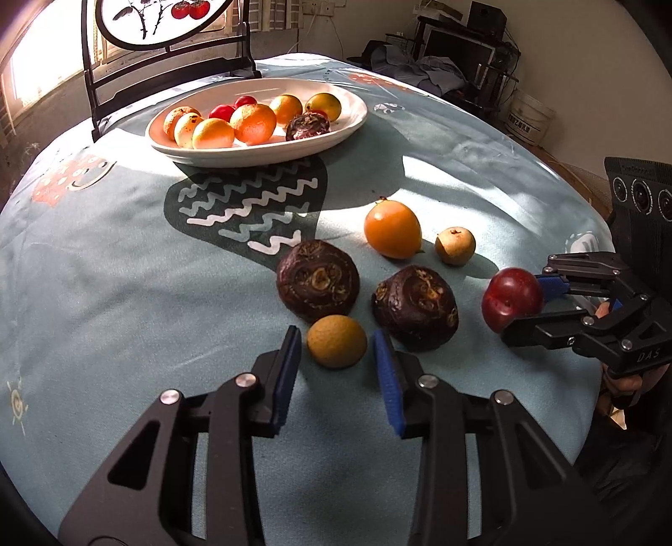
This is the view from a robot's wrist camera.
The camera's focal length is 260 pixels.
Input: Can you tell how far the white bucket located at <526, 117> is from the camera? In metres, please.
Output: roughly 0.871 metres
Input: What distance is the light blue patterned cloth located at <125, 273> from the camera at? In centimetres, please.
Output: roughly 13.6 centimetres
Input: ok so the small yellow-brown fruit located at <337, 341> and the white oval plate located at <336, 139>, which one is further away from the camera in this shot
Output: the white oval plate
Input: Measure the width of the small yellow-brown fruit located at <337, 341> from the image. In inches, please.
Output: roughly 1.1 inches
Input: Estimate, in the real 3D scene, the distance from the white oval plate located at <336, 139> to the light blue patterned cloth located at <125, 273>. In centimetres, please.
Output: roughly 19.8 centimetres
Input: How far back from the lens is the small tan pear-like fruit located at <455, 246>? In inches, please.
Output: roughly 6.1 inches
